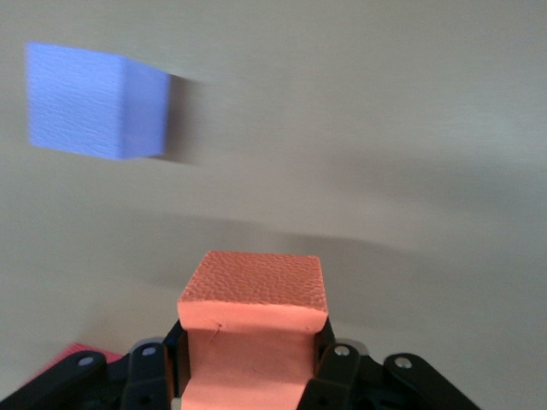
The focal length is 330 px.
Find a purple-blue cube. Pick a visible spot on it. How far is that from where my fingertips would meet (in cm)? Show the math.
Where the fingertips would meet: pixel (255, 333), depth ≈ 16.4 cm
Purple-blue cube: pixel (97, 104), depth ≈ 19.4 cm
Forward = object depth - fingertip depth = 19.4 - 16.4 = 3.0 cm
Right of the fingertips ≈ -9.5 cm
Down from the fingertips ≈ -12.4 cm
Straight-line distance = √(forward² + right² + down²) = √(3.0² + (-9.5)² + (-12.4)²) = 15.9 cm
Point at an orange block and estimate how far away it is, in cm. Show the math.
Pixel: (253, 307)
Edge pixels: (187, 330), (320, 330)
Apparent size = 320 - 187 = 133 px
True size ≈ 5.3 cm
Depth = focal length × true size / apparent size = 330 × 5.3 / 133 = 13.2 cm
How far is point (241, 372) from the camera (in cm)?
13.9
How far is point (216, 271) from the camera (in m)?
0.163
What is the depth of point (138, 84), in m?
0.208
